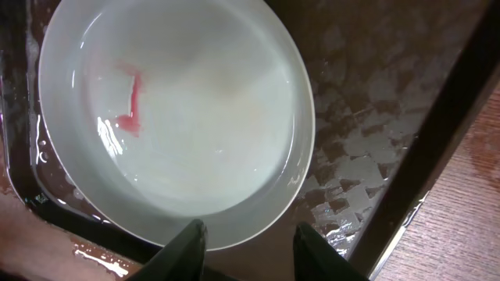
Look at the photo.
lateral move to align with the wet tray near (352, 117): 6.4 cm to the right
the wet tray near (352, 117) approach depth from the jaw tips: 7.5 cm
